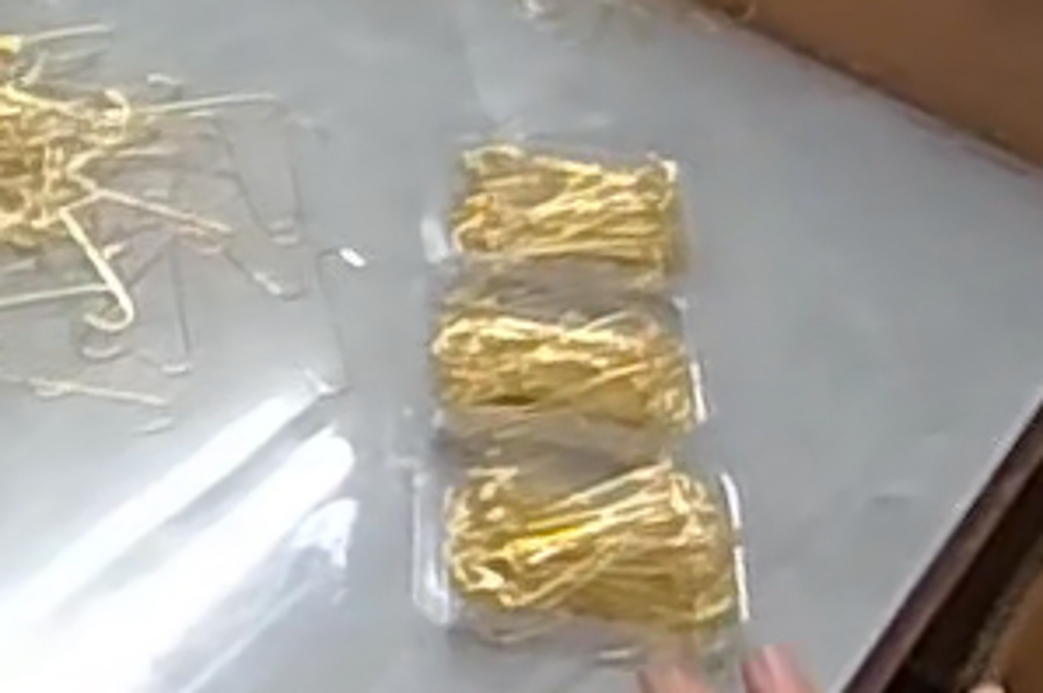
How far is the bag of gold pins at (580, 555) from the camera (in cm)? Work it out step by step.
Opposite edges: (417, 555), (744, 555)
True size ≈ 8.4 cm
Apparent size = 744 - 417 = 327 px
Focal length ≈ 1950 px
Distance = focal length · true size / apparent size = 1950 · 8.4 / 327 = 50.1 cm
